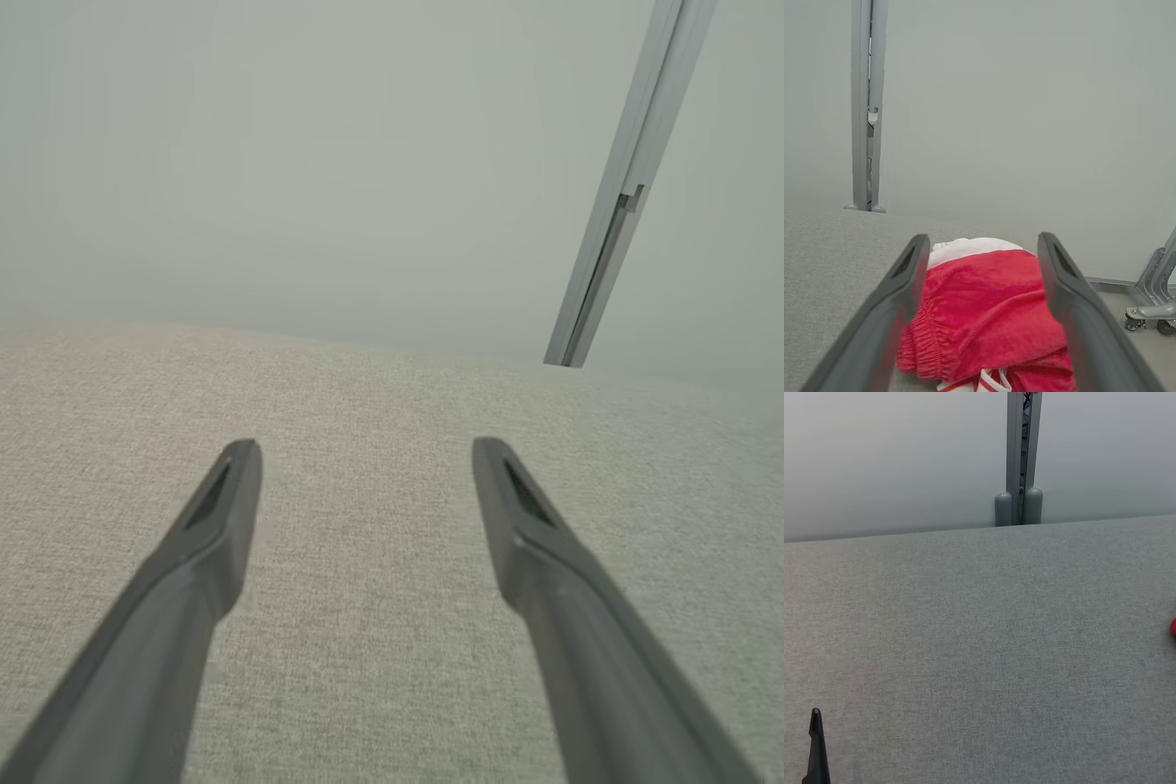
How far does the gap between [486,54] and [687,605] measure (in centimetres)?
56.6

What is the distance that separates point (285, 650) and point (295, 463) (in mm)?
110

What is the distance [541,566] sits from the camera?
78 millimetres

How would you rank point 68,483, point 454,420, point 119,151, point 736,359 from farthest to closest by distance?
point 736,359 → point 119,151 → point 454,420 → point 68,483

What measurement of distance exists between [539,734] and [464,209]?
1.903 ft

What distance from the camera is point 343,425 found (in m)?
0.337

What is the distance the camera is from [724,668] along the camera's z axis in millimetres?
221

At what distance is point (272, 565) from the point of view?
0.236 m

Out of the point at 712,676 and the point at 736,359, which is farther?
the point at 736,359

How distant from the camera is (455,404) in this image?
37.6 cm

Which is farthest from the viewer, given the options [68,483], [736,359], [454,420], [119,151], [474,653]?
[736,359]

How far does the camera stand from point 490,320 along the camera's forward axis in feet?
2.414

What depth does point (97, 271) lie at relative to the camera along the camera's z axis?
2.219 feet

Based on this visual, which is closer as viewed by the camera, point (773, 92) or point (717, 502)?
point (717, 502)

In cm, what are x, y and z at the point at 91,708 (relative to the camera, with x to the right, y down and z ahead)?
(-3.1, 3.3, 5.5)

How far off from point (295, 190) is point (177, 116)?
0.152 m

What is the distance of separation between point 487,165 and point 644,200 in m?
0.209

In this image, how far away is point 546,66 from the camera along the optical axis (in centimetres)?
58.0

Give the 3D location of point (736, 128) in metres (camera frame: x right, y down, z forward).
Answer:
(0.405, -0.312, 0.627)

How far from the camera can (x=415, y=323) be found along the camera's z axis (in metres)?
0.732

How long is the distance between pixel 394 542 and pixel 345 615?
4.6 centimetres

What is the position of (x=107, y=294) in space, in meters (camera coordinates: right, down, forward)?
(-0.377, -0.129, 0.693)
